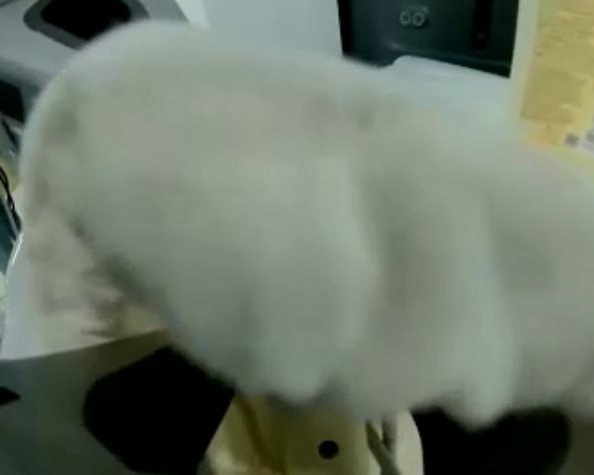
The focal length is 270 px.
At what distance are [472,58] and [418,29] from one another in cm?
10.4

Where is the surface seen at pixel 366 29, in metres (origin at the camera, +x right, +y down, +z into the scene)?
(0.126, -0.393, 0.411)

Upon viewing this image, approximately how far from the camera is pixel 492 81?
0.209 m

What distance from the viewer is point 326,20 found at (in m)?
0.382

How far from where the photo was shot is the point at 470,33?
0.947 ft

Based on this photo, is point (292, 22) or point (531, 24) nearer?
point (531, 24)

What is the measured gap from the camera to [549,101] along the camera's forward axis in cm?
11.5

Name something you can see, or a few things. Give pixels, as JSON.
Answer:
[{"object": "bag", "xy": [344, 218]}]

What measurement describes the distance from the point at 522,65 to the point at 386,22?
373 mm

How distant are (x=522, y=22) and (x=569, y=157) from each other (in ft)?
0.316

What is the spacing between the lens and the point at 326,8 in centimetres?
36.6

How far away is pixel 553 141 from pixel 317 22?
0.422m

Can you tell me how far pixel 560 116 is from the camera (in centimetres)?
11.5

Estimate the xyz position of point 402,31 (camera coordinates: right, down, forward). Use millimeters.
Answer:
(178, -353, 363)

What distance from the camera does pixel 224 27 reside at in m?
0.321

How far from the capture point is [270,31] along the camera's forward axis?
0.354 m
